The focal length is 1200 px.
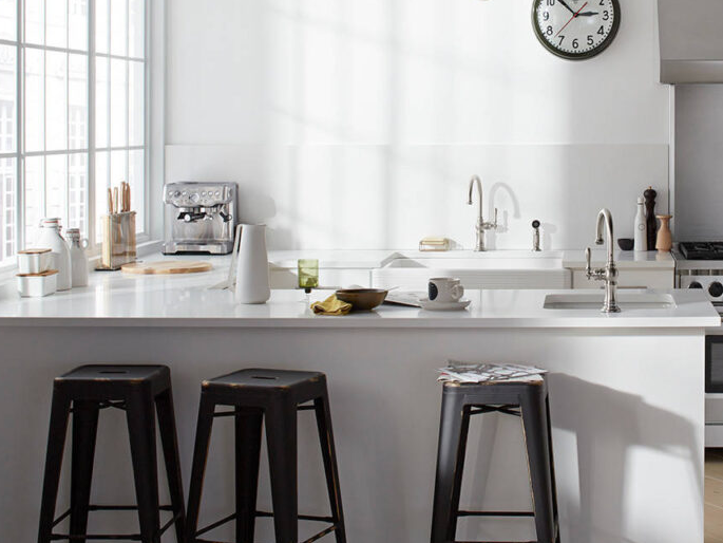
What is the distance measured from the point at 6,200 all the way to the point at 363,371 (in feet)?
5.39

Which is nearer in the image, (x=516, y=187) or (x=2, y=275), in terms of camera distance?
(x=2, y=275)

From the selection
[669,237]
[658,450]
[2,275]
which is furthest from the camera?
[669,237]

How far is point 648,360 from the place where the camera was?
3.70 m

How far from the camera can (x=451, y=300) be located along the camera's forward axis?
3.84m

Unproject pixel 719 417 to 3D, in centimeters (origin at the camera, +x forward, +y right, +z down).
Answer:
(527, 159, 65)

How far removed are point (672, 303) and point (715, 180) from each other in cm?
213

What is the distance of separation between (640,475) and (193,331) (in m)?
1.48

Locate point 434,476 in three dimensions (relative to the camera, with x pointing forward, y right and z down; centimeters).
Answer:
(380, 23, 65)

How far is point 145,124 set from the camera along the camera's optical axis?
6077mm

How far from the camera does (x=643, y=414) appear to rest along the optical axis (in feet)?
12.2

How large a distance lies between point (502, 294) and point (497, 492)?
30.5 inches

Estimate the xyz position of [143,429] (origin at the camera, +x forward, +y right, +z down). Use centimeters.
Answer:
(352, -63, 45)

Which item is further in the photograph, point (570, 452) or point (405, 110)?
point (405, 110)

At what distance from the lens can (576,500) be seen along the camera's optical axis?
3.75 m

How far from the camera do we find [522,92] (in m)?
5.93

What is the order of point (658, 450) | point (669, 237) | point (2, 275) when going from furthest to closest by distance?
point (669, 237) > point (2, 275) > point (658, 450)

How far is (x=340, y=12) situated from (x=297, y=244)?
3.91ft

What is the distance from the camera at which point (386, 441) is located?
3.80 m

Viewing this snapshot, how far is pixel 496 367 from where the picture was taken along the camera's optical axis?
3.60 m

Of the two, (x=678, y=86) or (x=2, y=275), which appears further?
(x=678, y=86)

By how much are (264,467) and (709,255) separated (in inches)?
96.2

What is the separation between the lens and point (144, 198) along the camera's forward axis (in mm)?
6114
